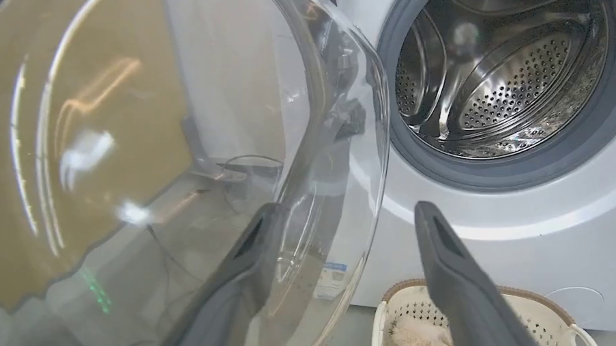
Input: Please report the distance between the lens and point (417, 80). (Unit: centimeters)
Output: Roughly 79.3 cm.
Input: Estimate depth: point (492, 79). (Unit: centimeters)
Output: Roughly 73.5 cm.
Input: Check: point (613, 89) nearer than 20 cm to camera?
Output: No.
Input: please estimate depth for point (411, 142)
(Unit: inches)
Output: Roughly 18.8 in.
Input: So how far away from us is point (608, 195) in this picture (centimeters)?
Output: Roughly 42.3 cm.
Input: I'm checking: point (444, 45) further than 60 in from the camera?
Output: No.
